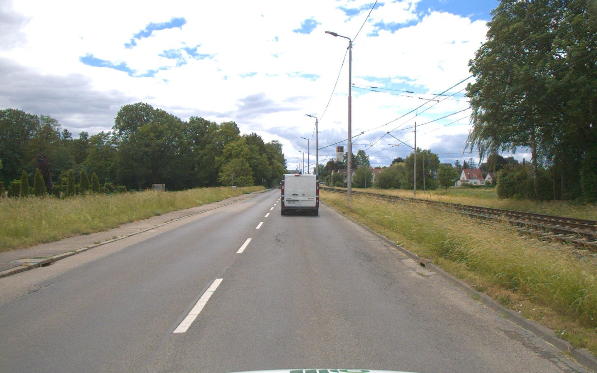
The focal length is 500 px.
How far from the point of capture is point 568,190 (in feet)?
135

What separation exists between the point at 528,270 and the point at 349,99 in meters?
21.0

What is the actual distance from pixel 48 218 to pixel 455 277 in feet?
38.5

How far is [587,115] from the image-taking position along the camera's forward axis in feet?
116

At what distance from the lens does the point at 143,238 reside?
14660mm

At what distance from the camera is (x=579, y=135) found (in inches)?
1416

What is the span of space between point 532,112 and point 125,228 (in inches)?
1155

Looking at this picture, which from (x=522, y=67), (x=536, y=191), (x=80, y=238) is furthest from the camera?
(x=536, y=191)

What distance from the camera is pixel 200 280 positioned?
8042mm

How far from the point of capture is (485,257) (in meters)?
8.13

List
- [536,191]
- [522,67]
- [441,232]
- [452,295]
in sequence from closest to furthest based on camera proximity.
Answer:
[452,295] → [441,232] → [522,67] → [536,191]

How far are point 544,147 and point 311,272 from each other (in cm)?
3891

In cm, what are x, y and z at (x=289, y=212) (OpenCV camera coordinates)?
(-68, 130, 2384)

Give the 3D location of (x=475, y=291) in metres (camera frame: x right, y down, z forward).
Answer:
(2.44, 1.47, 7.13)

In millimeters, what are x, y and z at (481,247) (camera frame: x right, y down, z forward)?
(2605, 895, 7326)

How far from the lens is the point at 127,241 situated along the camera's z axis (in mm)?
14070

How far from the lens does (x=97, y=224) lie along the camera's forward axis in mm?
16383

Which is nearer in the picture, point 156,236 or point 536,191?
point 156,236

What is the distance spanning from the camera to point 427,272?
29.5 feet

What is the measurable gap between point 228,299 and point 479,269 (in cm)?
439

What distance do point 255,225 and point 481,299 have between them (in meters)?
12.2

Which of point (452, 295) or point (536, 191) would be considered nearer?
point (452, 295)
